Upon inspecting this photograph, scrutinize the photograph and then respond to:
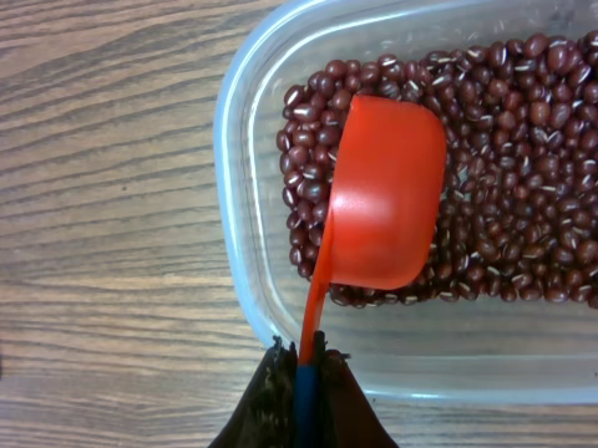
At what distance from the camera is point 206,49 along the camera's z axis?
0.184 m

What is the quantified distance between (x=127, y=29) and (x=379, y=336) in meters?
0.186

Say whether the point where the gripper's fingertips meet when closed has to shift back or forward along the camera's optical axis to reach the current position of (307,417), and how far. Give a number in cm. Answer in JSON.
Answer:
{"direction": "back", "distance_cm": 2.2}

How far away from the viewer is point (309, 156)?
146mm

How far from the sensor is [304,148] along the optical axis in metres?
0.145

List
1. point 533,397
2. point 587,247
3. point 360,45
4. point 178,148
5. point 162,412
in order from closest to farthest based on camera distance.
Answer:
point 533,397 < point 587,247 < point 360,45 < point 178,148 < point 162,412

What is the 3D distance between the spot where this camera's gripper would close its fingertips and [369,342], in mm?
104

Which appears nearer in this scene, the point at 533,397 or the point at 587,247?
the point at 533,397

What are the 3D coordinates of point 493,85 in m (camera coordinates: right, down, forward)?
(0.067, -0.048, 0.136)

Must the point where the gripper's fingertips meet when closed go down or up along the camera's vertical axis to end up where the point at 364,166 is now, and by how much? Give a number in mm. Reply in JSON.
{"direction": "up", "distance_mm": 51}

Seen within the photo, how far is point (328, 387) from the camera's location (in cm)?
7.1

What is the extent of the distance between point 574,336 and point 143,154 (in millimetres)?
216

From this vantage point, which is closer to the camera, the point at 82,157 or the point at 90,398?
the point at 82,157

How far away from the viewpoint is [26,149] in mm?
211

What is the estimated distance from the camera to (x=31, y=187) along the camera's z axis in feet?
0.704

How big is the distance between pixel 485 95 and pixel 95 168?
181 mm

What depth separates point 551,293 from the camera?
0.140 m

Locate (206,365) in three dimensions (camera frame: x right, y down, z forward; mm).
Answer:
(-48, 74, 212)

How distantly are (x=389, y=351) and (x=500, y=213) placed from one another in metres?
0.084

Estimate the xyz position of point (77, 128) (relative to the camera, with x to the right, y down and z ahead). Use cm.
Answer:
(-10.9, -4.7, 20.4)

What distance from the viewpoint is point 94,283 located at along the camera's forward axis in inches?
8.55

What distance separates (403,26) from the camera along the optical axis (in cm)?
16.4

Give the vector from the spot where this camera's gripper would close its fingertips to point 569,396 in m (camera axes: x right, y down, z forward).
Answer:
(0.071, 0.013, 0.012)

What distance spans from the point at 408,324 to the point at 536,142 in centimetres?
9.5

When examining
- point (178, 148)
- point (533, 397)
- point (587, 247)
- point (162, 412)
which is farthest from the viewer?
point (162, 412)

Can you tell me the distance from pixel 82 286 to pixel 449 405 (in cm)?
19.6

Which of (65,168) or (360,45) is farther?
(65,168)
